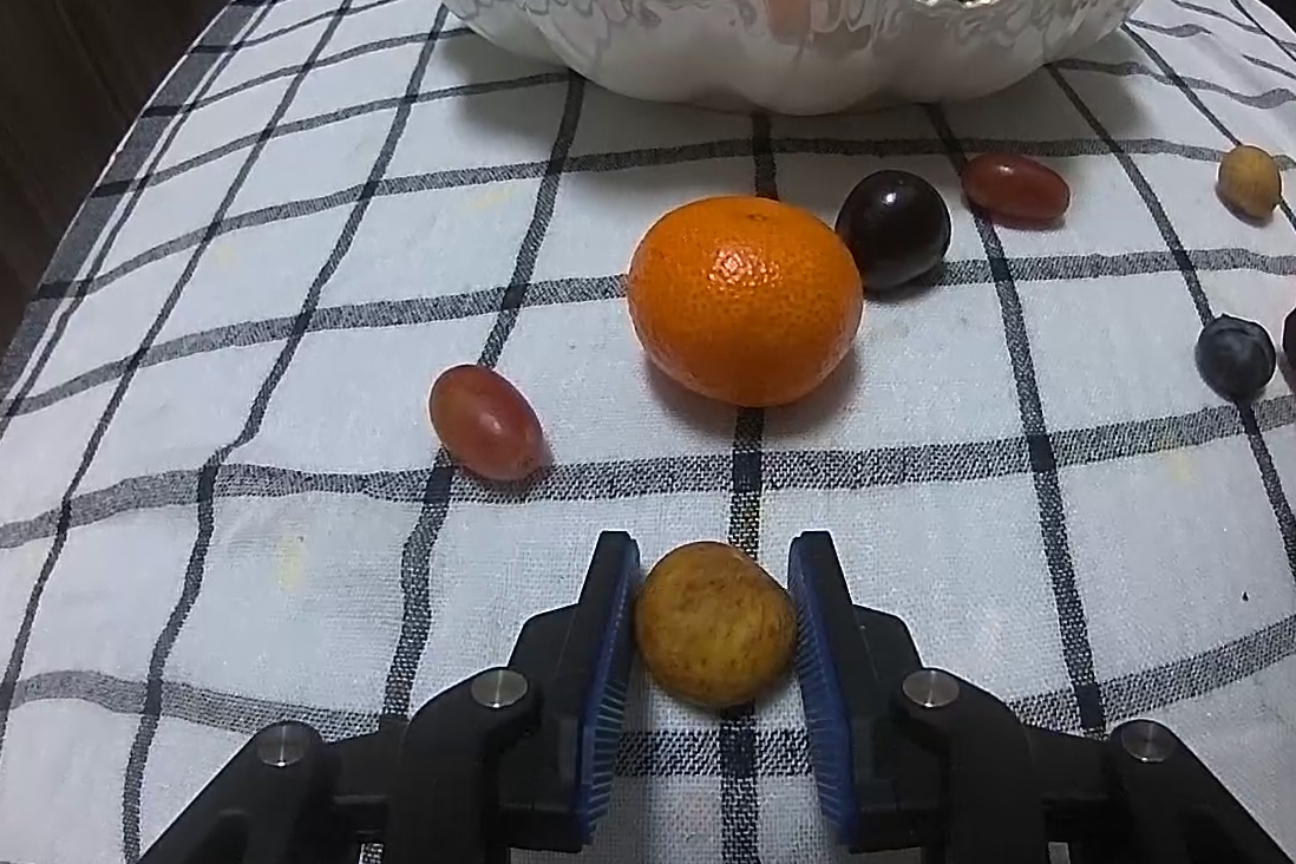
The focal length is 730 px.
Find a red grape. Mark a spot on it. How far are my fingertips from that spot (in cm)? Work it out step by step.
Where the fingertips would meet: pixel (710, 558), depth ~ 13.1 cm
Red grape: pixel (484, 419), depth ~ 13.4 cm
Ahead = object depth - fingertip depth = 13.4 - 13.1 = 0.3 cm
Right of the fingertips ~ -4.3 cm
Down from the fingertips ~ -2.5 cm
Distance = sqrt(ahead**2 + right**2 + down**2) = sqrt(0.3**2 + (-4.3)**2 + (-2.5)**2) = 5.0 cm
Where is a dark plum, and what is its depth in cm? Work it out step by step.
Location: (894, 229)
Edges: (869, 174), (921, 277)
Apparent span = sqrt((921 - 869)**2 + (277 - 174)**2) = 115 px
Actual span ~ 2.6 cm
Depth = focal length * actual span / apparent span = 730 * 2.6 / 115 = 16.5 cm
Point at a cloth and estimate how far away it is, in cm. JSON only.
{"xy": [248, 569], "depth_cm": 12.7}
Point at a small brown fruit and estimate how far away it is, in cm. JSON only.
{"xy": [713, 624], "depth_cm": 10.2}
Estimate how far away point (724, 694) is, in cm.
10.2
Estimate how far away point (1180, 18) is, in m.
0.256
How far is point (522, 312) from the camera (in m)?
0.169
